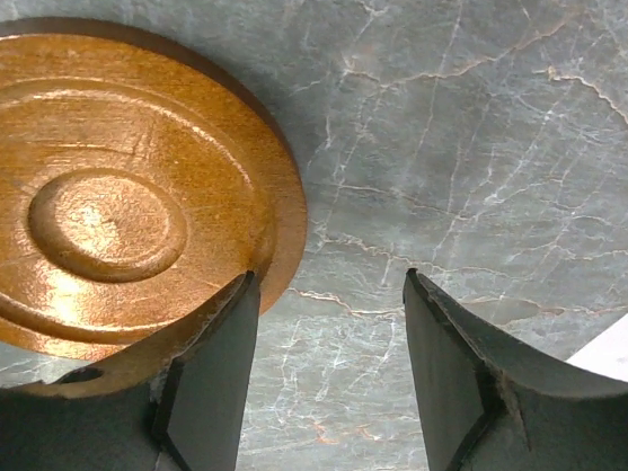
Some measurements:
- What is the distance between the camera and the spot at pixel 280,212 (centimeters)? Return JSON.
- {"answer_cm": 14}
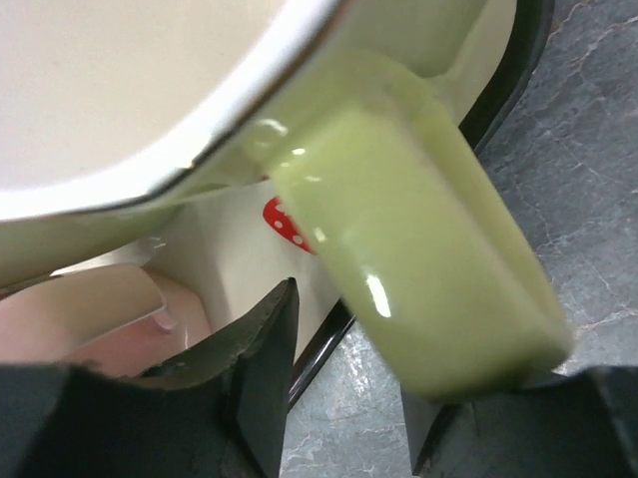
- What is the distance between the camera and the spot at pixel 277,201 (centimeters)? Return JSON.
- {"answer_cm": 16}
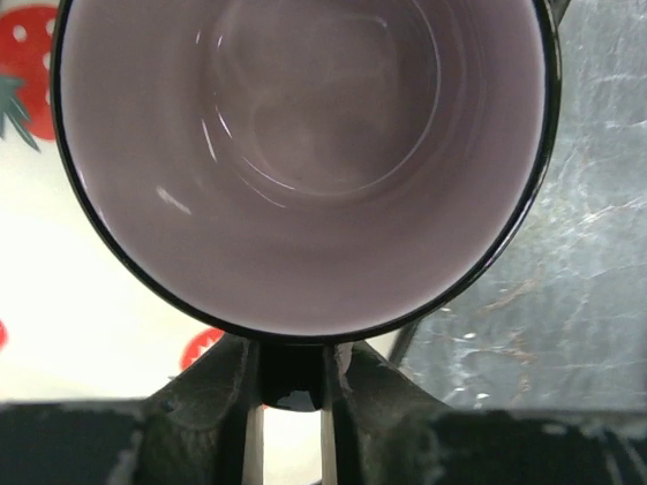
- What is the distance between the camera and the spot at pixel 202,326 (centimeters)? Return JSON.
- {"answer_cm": 21}
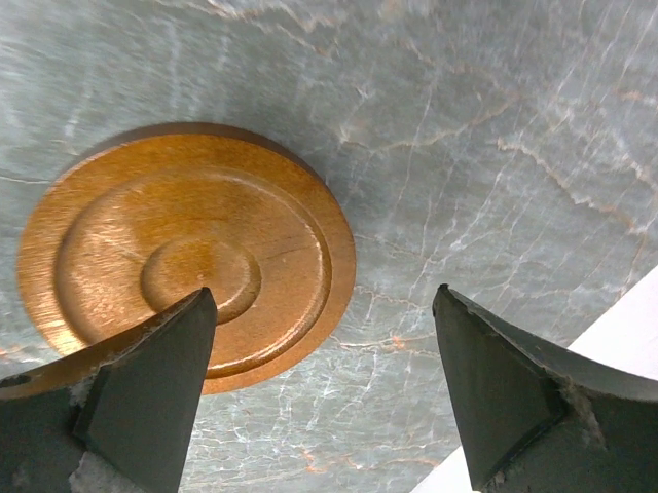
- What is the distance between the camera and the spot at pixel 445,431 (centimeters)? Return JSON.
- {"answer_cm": 26}
